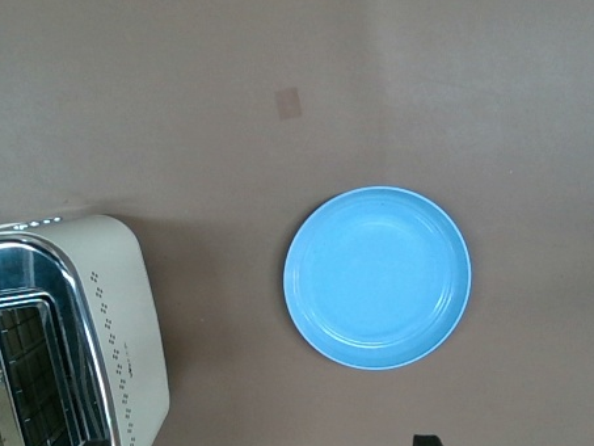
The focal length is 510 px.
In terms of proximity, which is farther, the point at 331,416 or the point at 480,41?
the point at 331,416

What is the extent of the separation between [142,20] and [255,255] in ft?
0.868

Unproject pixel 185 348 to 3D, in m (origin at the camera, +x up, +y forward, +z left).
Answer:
(-0.140, 0.560, 0.125)

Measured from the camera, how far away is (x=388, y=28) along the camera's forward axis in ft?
1.738

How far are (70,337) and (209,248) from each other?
0.200 m

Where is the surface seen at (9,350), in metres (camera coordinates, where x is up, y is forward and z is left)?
(-0.097, 0.378, 0.218)

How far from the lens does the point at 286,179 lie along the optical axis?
0.543 meters

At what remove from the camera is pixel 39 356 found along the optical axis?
0.394m

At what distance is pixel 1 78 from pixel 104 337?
1.022 feet

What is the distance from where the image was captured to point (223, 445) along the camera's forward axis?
0.573m

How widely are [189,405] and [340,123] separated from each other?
13.99 inches

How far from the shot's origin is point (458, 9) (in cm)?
53.0

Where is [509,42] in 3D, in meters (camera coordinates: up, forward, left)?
(0.185, 0.534, -0.219)

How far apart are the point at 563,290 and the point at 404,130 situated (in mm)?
254

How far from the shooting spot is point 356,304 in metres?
0.552

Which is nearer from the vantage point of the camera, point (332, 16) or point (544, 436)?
point (332, 16)

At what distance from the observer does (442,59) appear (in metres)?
0.534

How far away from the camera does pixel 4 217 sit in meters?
0.540

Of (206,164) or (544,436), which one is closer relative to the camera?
(206,164)

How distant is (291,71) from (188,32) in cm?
11.2

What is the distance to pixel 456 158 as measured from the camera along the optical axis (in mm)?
545
